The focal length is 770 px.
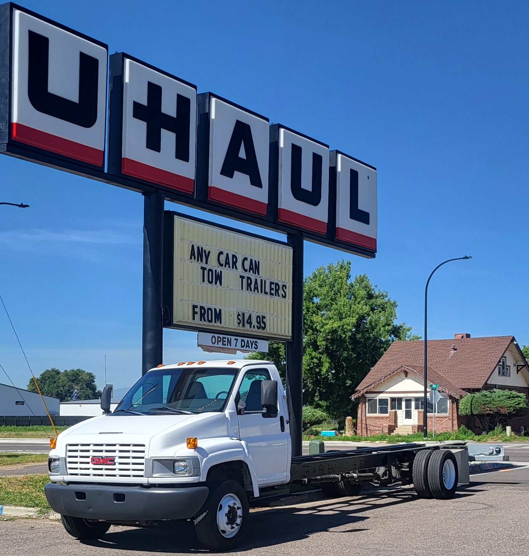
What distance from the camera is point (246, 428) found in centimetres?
1016

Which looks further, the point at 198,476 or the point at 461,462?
the point at 461,462

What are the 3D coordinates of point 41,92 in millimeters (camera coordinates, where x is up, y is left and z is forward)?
(3016, 3638, 12594)

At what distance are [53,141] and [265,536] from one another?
7114mm

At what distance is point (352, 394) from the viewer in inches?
2368

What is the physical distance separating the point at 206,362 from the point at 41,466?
15.8 meters

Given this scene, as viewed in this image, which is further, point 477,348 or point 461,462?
point 477,348

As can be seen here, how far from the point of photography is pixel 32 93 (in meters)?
12.4

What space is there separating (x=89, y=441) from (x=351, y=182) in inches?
474

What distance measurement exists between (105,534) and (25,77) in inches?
281

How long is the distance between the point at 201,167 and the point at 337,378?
170 ft

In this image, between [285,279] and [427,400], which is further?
[427,400]

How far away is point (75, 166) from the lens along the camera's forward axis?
1323 cm

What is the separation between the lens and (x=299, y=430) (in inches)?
676

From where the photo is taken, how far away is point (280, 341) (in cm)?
1778

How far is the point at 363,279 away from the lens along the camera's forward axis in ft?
236

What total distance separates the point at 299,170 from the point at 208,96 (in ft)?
10.7

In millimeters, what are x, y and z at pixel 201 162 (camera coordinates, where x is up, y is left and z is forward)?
(2344, 1272, 15688)

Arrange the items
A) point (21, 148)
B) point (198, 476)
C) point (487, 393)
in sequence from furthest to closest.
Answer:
point (487, 393) > point (21, 148) > point (198, 476)

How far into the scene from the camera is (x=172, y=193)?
587 inches

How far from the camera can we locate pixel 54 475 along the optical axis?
31.6ft

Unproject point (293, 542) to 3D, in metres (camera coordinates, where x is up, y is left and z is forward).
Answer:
(-3.39, -0.37, 9.91)

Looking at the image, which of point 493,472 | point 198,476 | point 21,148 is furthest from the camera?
point 493,472
